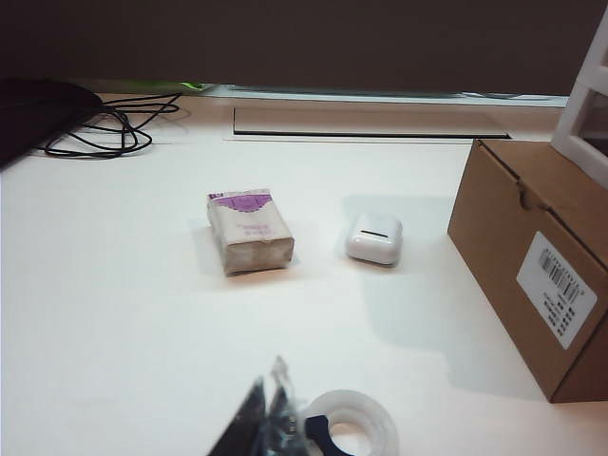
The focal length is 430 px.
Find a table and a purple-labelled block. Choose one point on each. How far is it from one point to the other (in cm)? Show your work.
Table: pixel (114, 313), depth ≈ 28.3 cm
Purple-labelled block: pixel (248, 230), depth ≈ 31.7 cm
Gap across the image ≈ 9.9 cm
Depth gap = 31.7 − 28.3 = 3.4 cm
Distance = √(gap across the image² + depth gap²) = √(9.9² + 3.4²) = 10.5 cm
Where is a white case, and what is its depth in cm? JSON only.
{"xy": [375, 237], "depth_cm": 33.3}
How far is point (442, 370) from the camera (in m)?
0.264
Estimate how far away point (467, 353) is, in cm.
27.6
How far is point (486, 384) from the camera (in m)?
0.258
